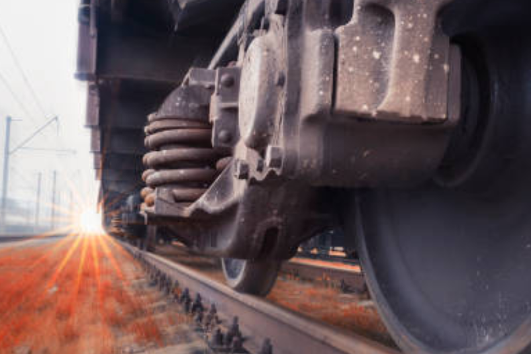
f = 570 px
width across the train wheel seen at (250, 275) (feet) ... 0.4
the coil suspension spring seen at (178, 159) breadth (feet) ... 0.7
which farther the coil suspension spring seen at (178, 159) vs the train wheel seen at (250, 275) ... train wheel
